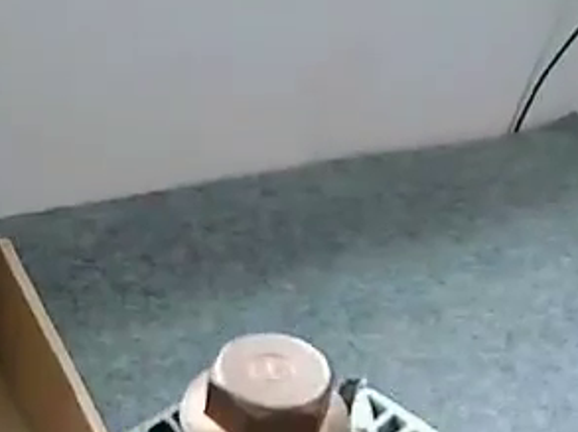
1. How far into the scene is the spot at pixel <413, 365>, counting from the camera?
47.8cm.
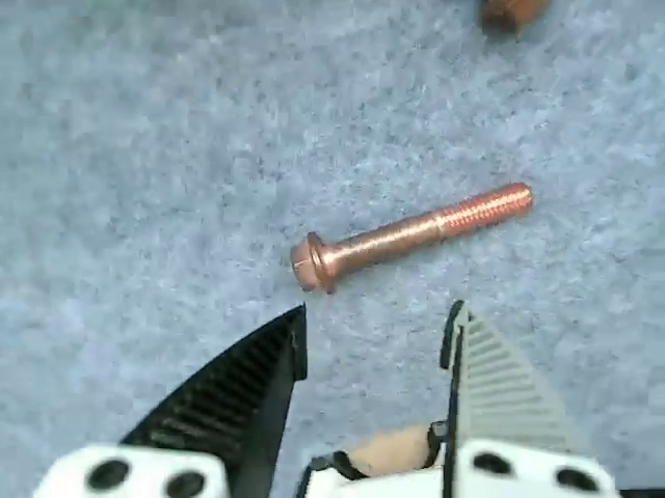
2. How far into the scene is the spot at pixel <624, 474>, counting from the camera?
19.6cm.
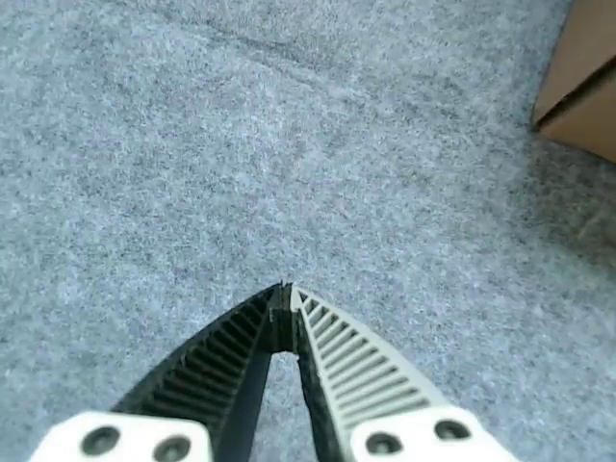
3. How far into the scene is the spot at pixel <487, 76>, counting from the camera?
16.1cm.
